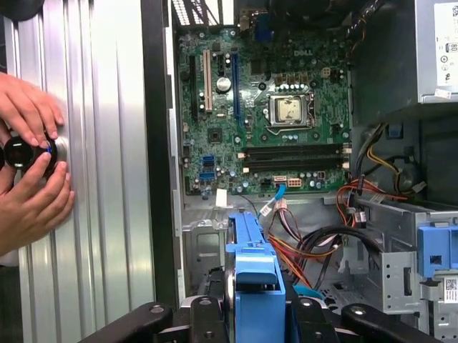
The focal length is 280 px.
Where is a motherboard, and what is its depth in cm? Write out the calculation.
Pixel: (265, 118)
Edge pixels: (260, 16), (267, 193)
Size in the image = √((267 − 260)² + (193 − 16)²) = 177 px
Physical size ≈ 24.6 cm
Depth = focal length × physical size / size in the image = 280 × 24.6 / 177 = 38.9 cm
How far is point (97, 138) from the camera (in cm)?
43.7
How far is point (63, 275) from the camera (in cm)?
44.0
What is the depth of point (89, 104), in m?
0.435
